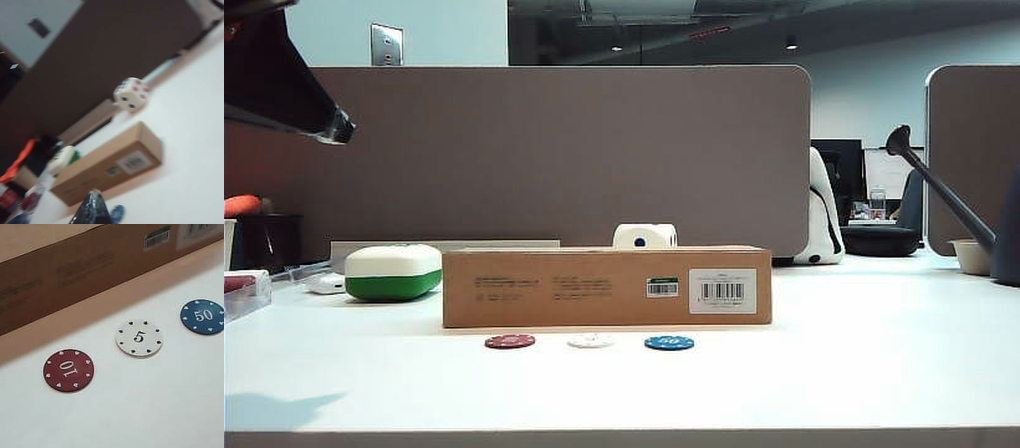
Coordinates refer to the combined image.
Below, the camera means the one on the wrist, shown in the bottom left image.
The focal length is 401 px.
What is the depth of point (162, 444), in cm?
26.5
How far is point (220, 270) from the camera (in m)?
0.373
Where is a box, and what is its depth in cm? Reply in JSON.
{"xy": [80, 240], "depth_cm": 30.5}
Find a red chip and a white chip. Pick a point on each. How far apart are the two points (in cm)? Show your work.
Red chip: at (67, 370), depth ≈ 30.0 cm
White chip: at (138, 338), depth ≈ 31.9 cm
Offset in the image plane ≈ 6.0 cm
Depth offset = 31.9 - 30.0 = 1.9 cm
Straight-line distance = √(offset in the image plane² + depth offset²) = √(6.0² + 1.9²) = 6.3 cm
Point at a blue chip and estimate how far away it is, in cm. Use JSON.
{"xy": [204, 318], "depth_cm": 33.3}
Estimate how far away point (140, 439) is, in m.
0.267
